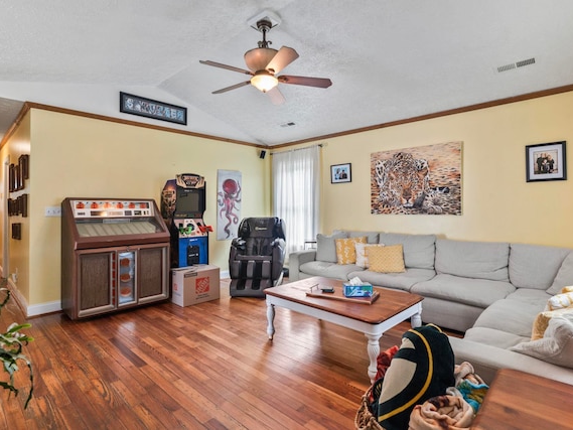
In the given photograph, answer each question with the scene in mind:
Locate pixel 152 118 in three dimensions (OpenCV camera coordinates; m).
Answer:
(-1.90, -1.37, 4.55)

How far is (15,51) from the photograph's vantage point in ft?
9.04

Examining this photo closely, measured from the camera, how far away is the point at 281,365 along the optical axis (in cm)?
252

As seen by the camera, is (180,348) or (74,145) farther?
(74,145)

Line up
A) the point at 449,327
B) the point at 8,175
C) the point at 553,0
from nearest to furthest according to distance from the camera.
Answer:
the point at 553,0, the point at 449,327, the point at 8,175

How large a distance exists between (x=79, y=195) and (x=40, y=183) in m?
0.40

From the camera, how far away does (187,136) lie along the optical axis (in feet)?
16.4

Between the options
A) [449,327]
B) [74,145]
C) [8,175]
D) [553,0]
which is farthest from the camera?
[8,175]

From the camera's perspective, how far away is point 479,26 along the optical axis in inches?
101

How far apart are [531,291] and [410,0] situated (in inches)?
108

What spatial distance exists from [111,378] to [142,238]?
184 centimetres

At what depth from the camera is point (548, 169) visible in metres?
3.30

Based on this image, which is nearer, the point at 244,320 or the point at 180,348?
the point at 180,348

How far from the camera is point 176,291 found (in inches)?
161

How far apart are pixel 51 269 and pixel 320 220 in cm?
376

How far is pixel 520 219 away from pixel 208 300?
3.80 metres

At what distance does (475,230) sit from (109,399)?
3951 mm

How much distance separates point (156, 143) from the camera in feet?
15.2

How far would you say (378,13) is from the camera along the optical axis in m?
2.56

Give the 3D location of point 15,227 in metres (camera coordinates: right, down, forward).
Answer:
(-3.63, 0.16, 4.30)

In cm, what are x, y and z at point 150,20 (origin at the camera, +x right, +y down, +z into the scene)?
(-109, -155, 256)

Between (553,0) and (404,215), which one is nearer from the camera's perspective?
(553,0)

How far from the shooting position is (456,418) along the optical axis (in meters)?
1.03
